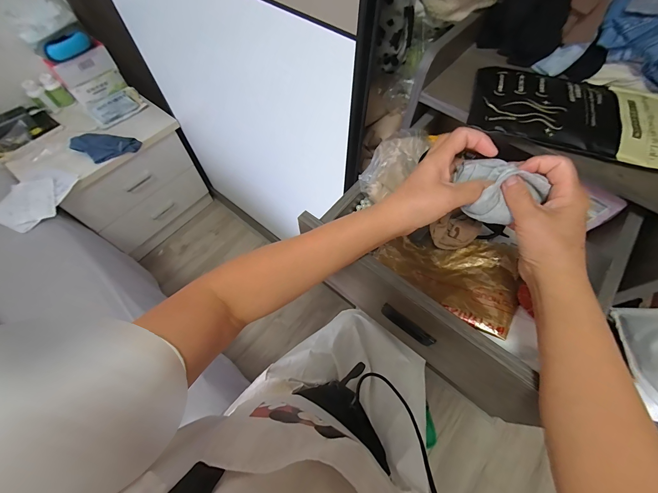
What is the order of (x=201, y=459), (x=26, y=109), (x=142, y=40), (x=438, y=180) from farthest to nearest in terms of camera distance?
1. (x=26, y=109)
2. (x=142, y=40)
3. (x=438, y=180)
4. (x=201, y=459)

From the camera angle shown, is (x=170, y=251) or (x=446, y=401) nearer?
(x=446, y=401)

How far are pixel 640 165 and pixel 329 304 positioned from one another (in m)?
1.054

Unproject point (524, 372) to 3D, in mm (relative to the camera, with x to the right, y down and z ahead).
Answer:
(193, 124, 276)

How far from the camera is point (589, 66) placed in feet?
1.495

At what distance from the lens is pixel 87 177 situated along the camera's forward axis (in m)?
0.883

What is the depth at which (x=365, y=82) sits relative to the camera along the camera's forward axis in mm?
410

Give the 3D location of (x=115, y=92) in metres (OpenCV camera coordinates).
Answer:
(-0.789, -0.571, 1.043)

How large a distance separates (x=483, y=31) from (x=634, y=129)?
297 millimetres

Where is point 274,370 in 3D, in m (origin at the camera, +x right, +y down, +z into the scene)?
(-0.112, 0.258, 0.583)

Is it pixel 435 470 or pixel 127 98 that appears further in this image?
pixel 127 98

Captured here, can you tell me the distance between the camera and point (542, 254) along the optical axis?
0.252 meters

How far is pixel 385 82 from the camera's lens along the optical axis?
543mm

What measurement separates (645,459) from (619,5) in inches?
22.86

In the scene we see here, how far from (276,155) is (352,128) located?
1053mm

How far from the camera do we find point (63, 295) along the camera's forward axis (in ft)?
3.339

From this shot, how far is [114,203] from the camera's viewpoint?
1.008 m

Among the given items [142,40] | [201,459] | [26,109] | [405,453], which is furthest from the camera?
[26,109]

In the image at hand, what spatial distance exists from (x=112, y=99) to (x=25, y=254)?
24.13 inches

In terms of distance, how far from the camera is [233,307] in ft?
0.936

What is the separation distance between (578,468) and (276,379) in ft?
1.525

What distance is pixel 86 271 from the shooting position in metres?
1.056

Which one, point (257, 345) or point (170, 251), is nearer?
point (257, 345)
